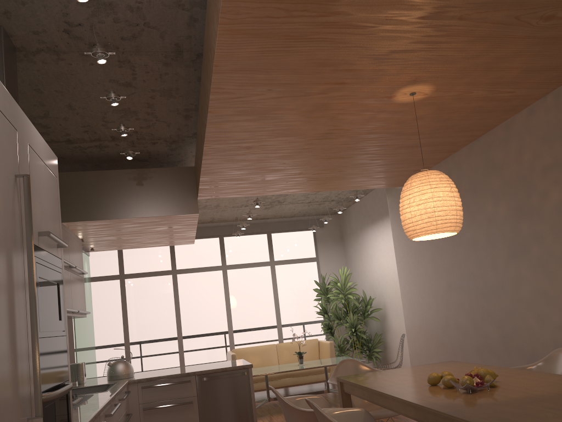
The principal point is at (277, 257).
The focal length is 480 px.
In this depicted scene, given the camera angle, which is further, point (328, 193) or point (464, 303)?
point (328, 193)

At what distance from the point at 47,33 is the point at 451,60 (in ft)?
8.74

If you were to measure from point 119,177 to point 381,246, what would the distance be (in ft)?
16.0

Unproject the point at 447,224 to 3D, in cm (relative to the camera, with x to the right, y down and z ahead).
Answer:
(110, -22, 314)

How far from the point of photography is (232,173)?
4.85 meters

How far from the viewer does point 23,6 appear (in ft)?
9.79

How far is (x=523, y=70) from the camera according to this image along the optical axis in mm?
3255

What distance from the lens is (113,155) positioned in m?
5.65

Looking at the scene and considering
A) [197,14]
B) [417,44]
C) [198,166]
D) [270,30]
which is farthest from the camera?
[198,166]

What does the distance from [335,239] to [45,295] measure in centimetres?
885

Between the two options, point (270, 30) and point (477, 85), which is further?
point (477, 85)

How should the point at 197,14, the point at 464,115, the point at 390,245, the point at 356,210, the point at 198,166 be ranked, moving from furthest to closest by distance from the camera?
the point at 356,210 > the point at 390,245 > the point at 198,166 > the point at 464,115 > the point at 197,14

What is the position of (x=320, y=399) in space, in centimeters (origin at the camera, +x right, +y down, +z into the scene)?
(34, 111, 379)

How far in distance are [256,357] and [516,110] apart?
238 inches

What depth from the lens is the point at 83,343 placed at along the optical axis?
6.39 m

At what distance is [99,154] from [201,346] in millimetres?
5144

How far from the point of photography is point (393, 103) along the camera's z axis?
140 inches

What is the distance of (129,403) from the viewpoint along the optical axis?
15.0 feet

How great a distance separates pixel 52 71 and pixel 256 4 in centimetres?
222

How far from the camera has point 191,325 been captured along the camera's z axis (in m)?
9.76

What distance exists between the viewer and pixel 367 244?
9.30 metres

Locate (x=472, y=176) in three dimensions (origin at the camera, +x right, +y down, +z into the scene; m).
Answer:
(1.91, -0.80, 4.72)

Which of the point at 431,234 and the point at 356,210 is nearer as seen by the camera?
the point at 431,234
